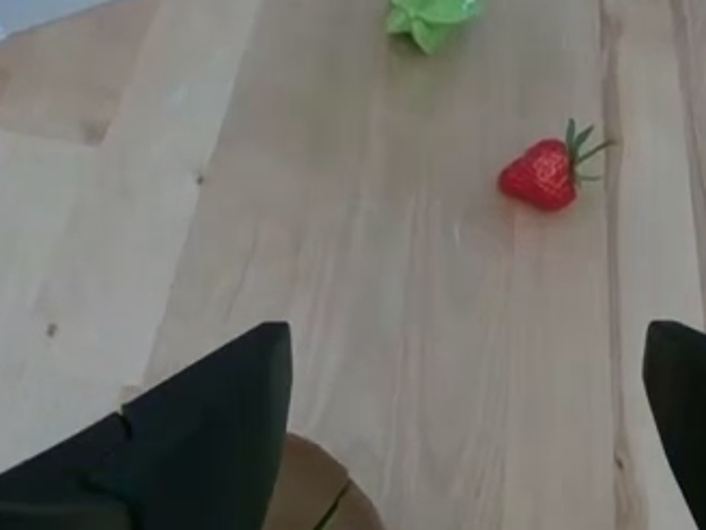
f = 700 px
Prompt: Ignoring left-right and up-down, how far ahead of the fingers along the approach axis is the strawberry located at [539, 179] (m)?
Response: 0.207 meters ahead.

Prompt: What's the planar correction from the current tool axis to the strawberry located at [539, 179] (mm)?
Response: The sideways and vertical offset from the gripper's axis to the strawberry located at [539, 179] is 46 millimeters right and 27 millimeters down.

